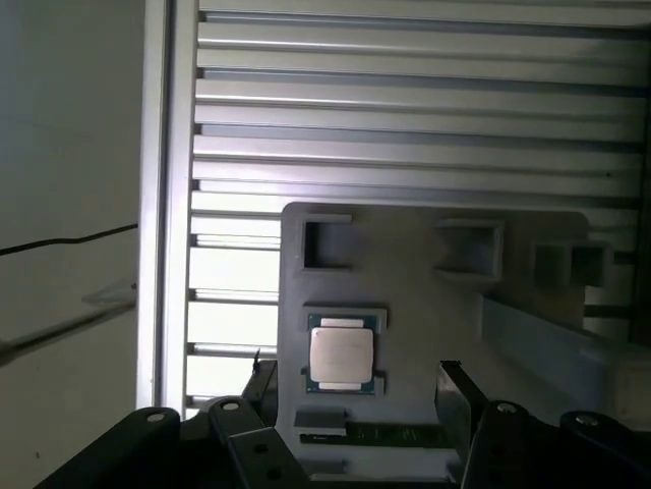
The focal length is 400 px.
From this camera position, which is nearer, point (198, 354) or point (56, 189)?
point (198, 354)

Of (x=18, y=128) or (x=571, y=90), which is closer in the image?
(x=571, y=90)

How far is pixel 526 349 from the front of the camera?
21.4 cm

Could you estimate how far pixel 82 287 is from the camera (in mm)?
1141

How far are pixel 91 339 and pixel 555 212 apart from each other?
1.232 metres

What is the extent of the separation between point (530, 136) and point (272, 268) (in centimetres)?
20.8

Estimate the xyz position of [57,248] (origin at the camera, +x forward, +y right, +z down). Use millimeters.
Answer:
(1140, -770, -4)

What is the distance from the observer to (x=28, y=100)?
1128mm

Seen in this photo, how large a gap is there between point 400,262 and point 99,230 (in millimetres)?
1107

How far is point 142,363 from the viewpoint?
0.958 feet

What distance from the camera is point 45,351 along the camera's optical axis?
45.05 inches

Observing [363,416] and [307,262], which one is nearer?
[307,262]

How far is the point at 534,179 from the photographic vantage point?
0.287 metres

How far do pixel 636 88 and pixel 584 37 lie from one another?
52 millimetres

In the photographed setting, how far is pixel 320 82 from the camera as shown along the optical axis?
286 millimetres

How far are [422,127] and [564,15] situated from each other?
0.126 m

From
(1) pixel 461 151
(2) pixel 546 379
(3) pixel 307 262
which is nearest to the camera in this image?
(2) pixel 546 379

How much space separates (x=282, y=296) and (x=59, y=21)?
128.5cm

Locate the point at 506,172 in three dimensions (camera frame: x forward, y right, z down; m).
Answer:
(0.287, 0.129, -0.055)

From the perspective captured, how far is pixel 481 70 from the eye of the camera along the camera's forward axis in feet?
0.931

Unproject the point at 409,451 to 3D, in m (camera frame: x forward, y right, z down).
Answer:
(0.290, 0.060, 0.147)

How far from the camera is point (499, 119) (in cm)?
28.5

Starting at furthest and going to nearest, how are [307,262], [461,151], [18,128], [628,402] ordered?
[18,128] > [461,151] > [307,262] > [628,402]
